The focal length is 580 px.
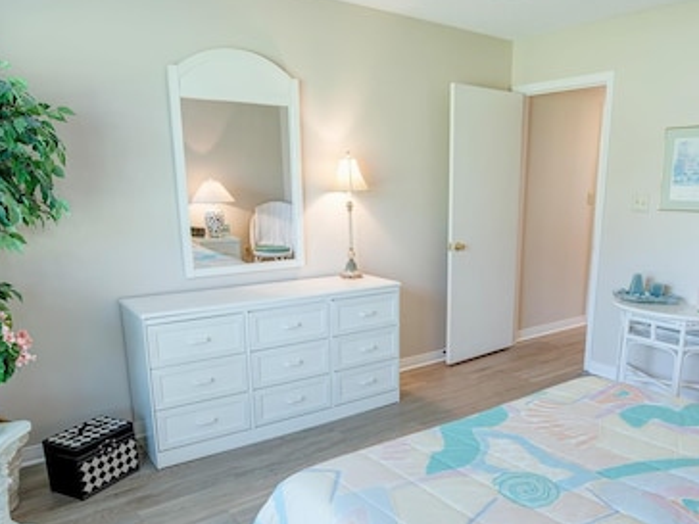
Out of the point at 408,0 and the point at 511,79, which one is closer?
the point at 408,0

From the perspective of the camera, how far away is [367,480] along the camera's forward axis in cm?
158

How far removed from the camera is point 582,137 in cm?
519

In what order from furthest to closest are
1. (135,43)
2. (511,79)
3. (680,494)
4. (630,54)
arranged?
1. (511,79)
2. (630,54)
3. (135,43)
4. (680,494)

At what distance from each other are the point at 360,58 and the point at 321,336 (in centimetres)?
182

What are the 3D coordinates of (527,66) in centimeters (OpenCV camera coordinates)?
(138, -149, 448)

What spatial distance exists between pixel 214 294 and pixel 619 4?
2971 mm

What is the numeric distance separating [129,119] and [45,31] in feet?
1.59

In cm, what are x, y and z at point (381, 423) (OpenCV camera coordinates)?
(20, 97, 338)

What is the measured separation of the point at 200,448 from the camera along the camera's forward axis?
3006mm

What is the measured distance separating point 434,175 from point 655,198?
1.54 metres

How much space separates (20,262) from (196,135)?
1078mm

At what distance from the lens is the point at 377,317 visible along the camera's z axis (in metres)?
3.53

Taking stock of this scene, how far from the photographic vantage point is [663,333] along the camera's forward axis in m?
3.23

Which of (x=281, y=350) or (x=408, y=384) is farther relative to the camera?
(x=408, y=384)

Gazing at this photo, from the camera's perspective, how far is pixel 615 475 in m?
1.53

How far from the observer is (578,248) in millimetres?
5377

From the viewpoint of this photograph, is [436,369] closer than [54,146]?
No

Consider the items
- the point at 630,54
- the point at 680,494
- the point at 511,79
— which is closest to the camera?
the point at 680,494

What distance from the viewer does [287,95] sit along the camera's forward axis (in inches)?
141

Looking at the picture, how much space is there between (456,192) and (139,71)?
84.6 inches

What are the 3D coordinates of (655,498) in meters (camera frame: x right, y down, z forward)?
(0.81, 0.62, 1.39)

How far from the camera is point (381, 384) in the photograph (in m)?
3.60
